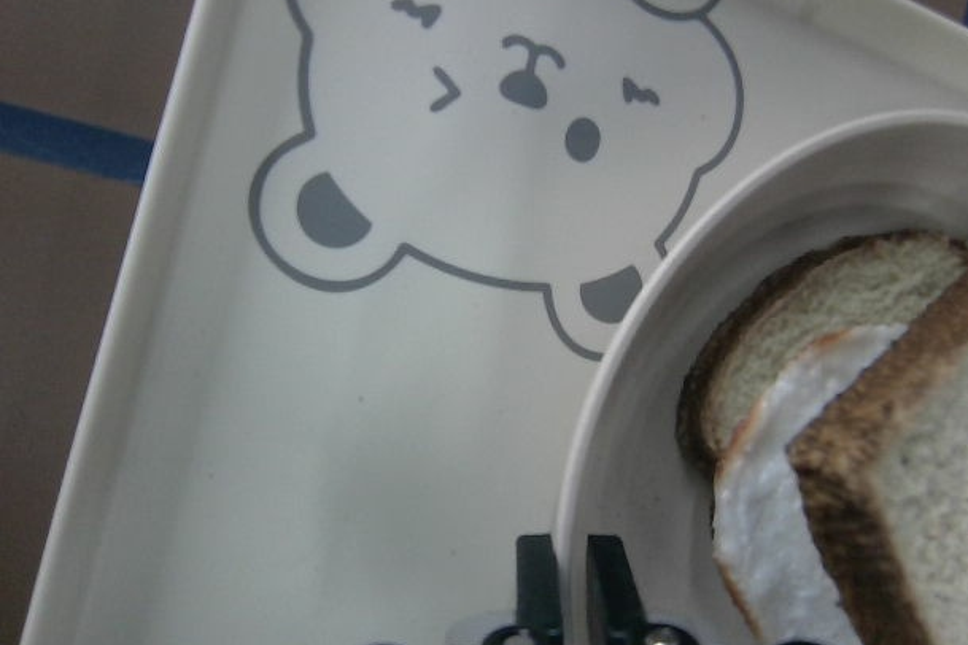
Checking alignment with the bread near (x=870, y=278): does the arm go left or right?
(1) left
(2) right
(2)
50 mm forward along the gripper axis — would that still leave it short of the bread near (x=870, y=278)?
(1) Yes
(2) No
(2)
